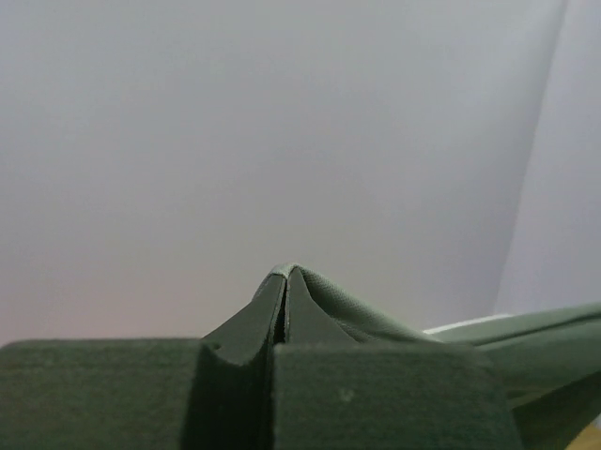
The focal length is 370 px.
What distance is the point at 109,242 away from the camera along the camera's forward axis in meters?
0.646

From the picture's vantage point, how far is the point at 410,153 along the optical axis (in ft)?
2.599

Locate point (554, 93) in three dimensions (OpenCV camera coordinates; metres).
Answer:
(0.587, -0.318, 0.848)

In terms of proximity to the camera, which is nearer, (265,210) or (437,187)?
(265,210)

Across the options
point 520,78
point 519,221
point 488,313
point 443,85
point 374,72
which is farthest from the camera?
point 488,313

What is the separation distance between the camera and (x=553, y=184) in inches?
34.36

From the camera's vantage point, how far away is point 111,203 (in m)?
0.627

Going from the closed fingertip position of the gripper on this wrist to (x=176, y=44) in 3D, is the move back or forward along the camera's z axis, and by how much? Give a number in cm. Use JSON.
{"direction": "forward", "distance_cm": 43.0}

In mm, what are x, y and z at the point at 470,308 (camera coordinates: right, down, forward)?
(469, 223, 1026)

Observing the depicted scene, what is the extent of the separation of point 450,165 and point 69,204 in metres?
0.768

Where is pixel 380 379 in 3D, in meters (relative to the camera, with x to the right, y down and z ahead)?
(0.007, 0.013, 0.031)

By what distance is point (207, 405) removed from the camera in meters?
0.042

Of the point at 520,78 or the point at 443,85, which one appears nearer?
the point at 443,85

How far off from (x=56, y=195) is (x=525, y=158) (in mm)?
1013

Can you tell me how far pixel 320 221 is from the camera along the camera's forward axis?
30.50 inches

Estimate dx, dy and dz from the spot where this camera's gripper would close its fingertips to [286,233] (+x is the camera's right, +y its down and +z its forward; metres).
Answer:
(-0.027, -0.010, 0.610)

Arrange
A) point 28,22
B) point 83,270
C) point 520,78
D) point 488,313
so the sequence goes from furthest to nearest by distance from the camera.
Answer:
point 488,313 → point 520,78 → point 83,270 → point 28,22

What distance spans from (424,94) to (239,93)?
38.3cm

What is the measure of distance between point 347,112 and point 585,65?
21.32 inches

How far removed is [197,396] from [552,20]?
105.7cm

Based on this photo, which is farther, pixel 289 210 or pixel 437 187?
pixel 437 187

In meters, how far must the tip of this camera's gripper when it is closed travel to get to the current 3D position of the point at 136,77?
0.561

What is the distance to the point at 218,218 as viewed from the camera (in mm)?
699

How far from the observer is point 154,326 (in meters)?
0.729

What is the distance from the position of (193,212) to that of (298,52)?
0.343 metres

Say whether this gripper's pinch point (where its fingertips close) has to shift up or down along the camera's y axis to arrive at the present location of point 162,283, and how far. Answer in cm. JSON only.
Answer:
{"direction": "down", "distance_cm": 8.6}

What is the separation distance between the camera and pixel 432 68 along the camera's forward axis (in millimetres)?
742
